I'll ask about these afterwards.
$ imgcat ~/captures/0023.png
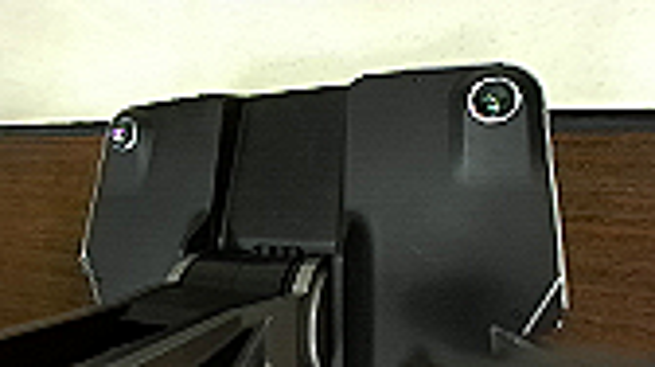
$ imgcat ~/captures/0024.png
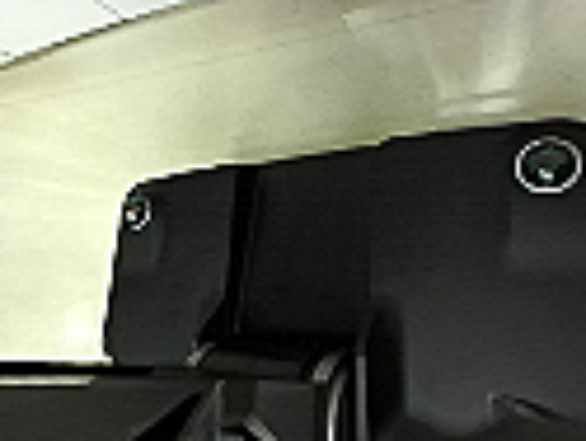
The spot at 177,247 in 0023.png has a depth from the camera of 49 cm.
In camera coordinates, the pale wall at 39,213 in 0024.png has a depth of 125 cm.
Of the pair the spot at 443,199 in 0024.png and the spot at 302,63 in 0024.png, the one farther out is the spot at 302,63 in 0024.png.
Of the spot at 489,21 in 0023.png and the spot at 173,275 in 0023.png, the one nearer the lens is the spot at 173,275 in 0023.png.
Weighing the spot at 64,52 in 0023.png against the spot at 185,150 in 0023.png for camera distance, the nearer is the spot at 185,150 in 0023.png.
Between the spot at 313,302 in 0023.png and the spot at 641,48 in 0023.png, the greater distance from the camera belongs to the spot at 641,48 in 0023.png.
